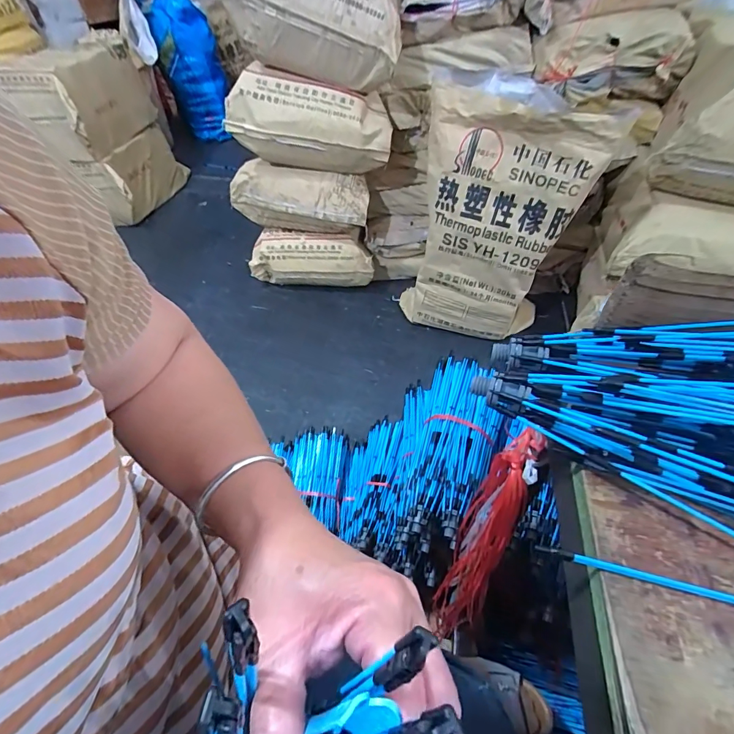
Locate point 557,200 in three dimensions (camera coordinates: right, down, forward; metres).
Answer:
(0.500, -0.439, 1.085)

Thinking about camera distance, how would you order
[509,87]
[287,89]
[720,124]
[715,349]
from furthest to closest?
1. [287,89]
2. [509,87]
3. [720,124]
4. [715,349]

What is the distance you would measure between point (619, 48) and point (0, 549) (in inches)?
61.59

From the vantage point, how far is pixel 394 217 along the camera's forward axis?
1.665 m

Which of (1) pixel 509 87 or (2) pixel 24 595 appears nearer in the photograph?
(2) pixel 24 595

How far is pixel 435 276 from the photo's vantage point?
139.5 centimetres

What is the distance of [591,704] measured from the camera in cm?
20.4

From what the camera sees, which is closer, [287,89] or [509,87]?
[509,87]

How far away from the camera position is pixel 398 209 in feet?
5.376

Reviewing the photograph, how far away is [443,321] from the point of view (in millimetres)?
1520

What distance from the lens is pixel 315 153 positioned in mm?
1396

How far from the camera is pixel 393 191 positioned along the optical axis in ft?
5.242

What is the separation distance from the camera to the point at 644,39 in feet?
3.563

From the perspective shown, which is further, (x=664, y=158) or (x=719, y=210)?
(x=719, y=210)

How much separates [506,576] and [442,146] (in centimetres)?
105.0

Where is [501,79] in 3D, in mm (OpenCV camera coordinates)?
(377, -804, 1157)

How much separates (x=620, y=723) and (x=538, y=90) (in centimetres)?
132.5

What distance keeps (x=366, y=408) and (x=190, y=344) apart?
103.9cm

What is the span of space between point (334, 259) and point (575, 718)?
4.820ft

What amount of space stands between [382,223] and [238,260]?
0.730 m

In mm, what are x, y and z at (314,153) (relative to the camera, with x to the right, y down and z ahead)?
(-179, -720, 1393)

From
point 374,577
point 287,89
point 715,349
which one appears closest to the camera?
point 374,577

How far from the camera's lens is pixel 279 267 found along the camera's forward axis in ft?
5.585
